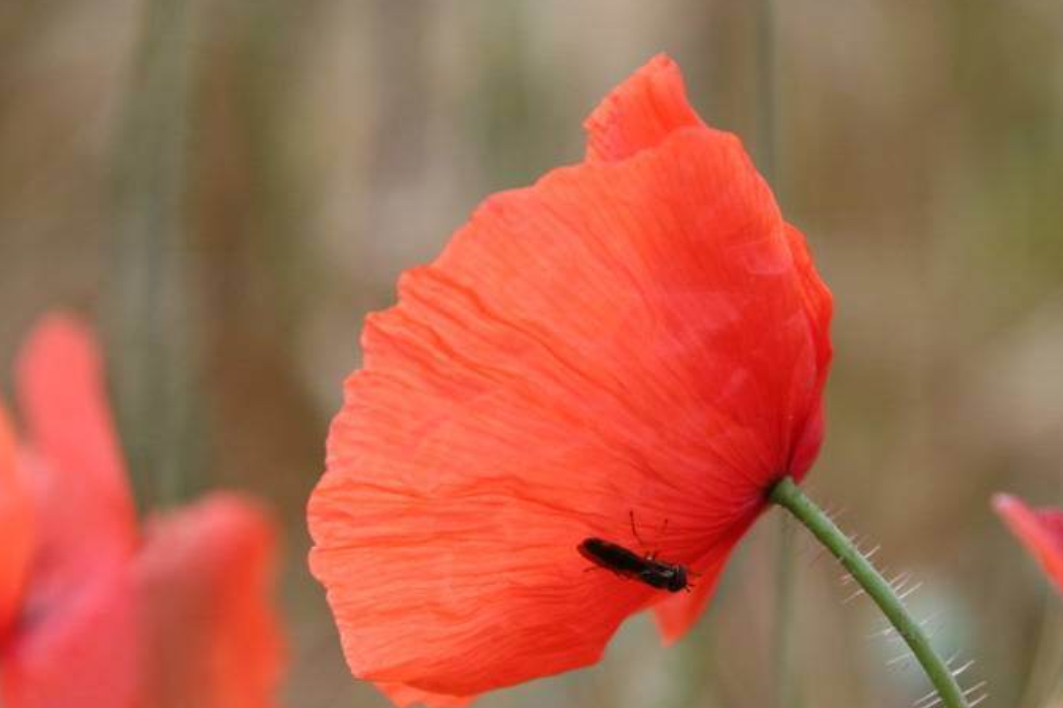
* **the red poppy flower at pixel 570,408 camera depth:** 28.0 cm
